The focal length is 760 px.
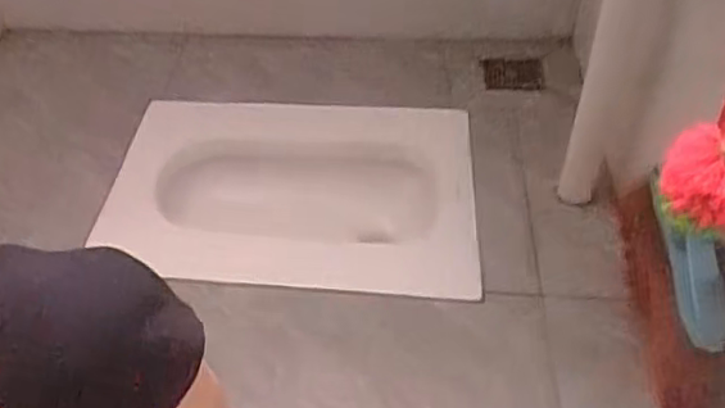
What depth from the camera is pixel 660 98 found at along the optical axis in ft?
3.442

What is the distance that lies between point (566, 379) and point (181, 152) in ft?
2.458

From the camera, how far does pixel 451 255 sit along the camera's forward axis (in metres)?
1.041

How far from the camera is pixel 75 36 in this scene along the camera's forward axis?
1.373 metres

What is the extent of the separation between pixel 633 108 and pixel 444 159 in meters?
0.307

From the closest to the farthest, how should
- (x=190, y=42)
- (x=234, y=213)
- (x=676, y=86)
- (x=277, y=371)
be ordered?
1. (x=277, y=371)
2. (x=676, y=86)
3. (x=234, y=213)
4. (x=190, y=42)

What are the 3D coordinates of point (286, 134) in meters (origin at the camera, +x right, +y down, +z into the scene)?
(-0.131, -0.120, 1.292)

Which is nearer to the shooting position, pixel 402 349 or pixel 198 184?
pixel 402 349

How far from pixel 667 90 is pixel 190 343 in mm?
860

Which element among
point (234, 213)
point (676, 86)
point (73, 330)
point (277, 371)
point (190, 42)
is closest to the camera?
point (73, 330)

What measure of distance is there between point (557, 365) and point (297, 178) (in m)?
0.562

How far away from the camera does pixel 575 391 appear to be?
0.889 m

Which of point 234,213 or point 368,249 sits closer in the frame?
point 368,249

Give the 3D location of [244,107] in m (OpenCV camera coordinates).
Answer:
(-0.206, -0.168, 1.305)

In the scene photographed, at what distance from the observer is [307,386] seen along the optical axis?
2.878 ft

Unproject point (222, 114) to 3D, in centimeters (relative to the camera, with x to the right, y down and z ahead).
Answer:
(-24.0, -15.3, 128.2)

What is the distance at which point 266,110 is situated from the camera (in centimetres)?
131.5

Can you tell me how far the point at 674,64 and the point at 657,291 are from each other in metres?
0.319

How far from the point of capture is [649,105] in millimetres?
1062

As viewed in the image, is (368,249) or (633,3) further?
(368,249)

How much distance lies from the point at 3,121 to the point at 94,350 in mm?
1100

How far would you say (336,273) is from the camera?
1.026m

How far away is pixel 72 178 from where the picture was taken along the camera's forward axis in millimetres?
1239
